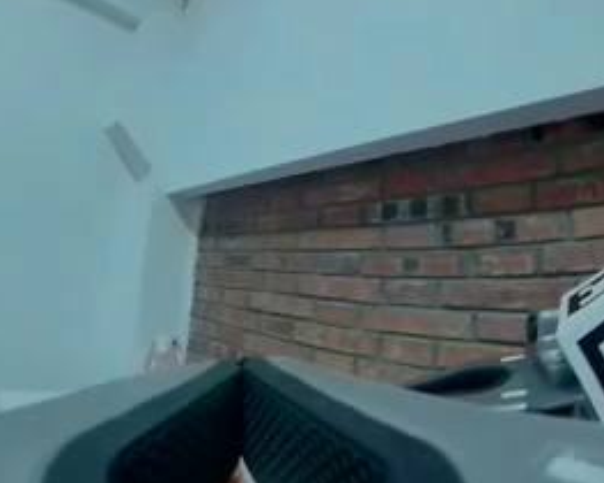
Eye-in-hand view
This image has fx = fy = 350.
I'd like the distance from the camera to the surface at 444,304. The camera is 68.5 centimeters from the surface at 444,304.
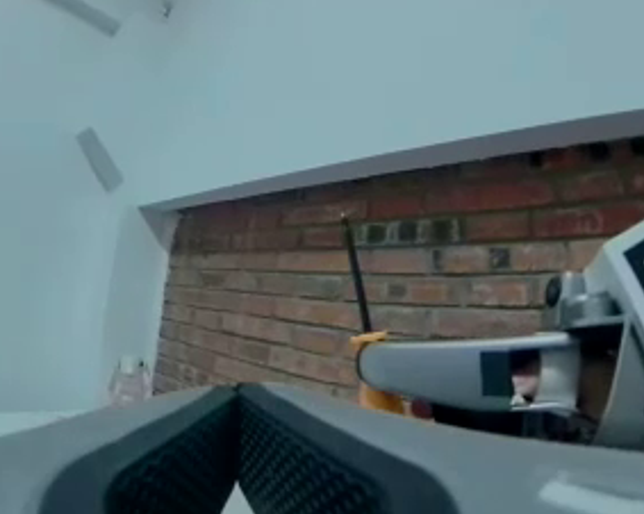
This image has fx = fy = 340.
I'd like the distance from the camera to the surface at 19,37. The camera is 71.0 centimeters from the surface at 19,37.
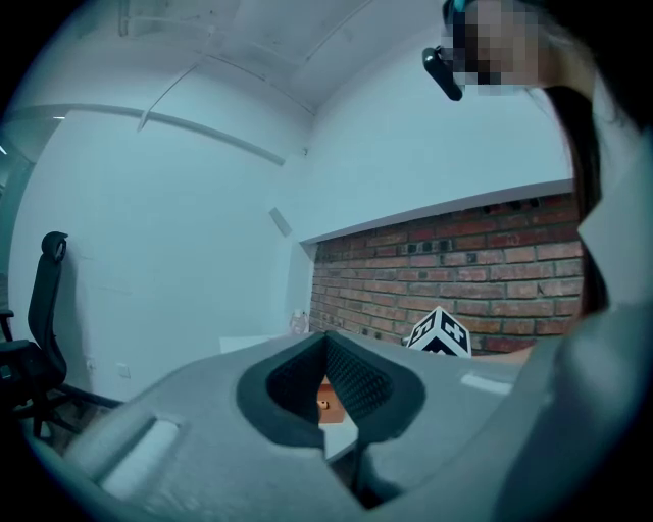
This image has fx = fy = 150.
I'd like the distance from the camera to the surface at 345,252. The camera is 95.6 centimeters from the surface at 345,252.
